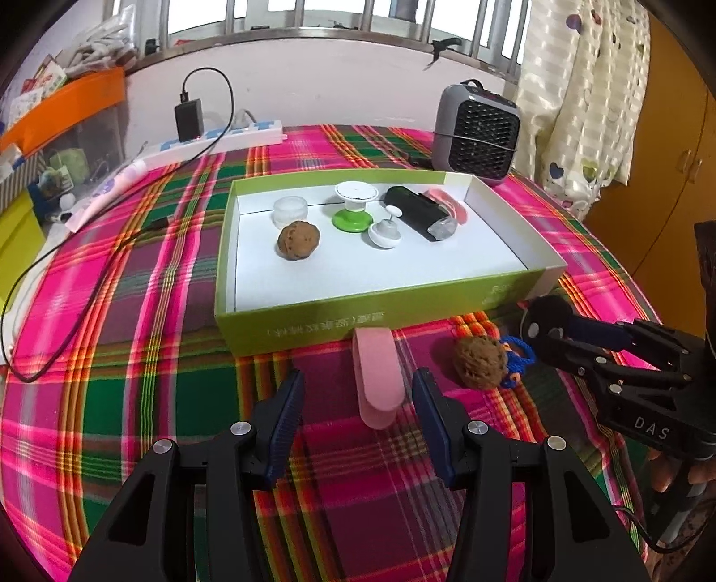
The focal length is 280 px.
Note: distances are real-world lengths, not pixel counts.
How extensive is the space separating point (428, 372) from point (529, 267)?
0.554ft

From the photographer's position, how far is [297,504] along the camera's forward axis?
0.308 ft

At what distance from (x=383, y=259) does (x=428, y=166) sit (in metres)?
0.22

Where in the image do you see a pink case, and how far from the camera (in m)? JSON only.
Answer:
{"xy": [376, 378], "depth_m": 0.119}

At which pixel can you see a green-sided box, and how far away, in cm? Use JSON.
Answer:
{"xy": [381, 308], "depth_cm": 13.7}

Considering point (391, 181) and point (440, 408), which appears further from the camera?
point (391, 181)

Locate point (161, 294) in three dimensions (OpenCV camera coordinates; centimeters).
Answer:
(-13.6, -0.7, 15.7)

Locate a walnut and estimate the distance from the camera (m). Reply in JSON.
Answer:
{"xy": [298, 240], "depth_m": 0.170}

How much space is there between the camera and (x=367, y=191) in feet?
0.65

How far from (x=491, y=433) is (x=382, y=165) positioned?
0.33 metres

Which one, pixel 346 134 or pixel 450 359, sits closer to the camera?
pixel 450 359

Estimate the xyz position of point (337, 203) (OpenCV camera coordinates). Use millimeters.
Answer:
(-19, -93, 239)

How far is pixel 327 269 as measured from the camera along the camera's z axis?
0.18m

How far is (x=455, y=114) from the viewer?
24.9 cm

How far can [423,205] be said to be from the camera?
0.704ft

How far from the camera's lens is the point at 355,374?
0.439 ft

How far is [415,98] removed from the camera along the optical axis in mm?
487

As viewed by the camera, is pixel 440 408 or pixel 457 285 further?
pixel 457 285

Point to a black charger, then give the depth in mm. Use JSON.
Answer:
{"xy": [190, 120], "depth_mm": 291}

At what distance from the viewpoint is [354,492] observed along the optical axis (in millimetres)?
100

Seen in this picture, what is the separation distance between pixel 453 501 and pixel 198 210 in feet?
0.97
